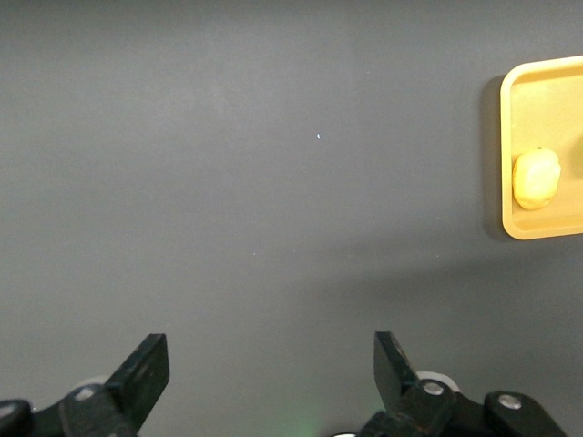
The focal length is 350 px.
* **the potato near (536, 179) camera range (millimeters):** 516
* **which farther the point at (174, 374) or the point at (53, 43):** point at (174, 374)
* **the point at (336, 210) depth value (millimeters):** 577
* **Distance (the potato near (536, 179), the point at (236, 25)) (millimeters):** 502
* **line length the point at (257, 199) to the point at (193, 86) (millimeters):** 203
* **distance the point at (526, 249) to the point at (53, 43) (millimeters):** 825
* **measured depth of the point at (236, 25) (millimeters):** 529
* **the point at (336, 210) / the point at (174, 374) distance (millimeters):** 419
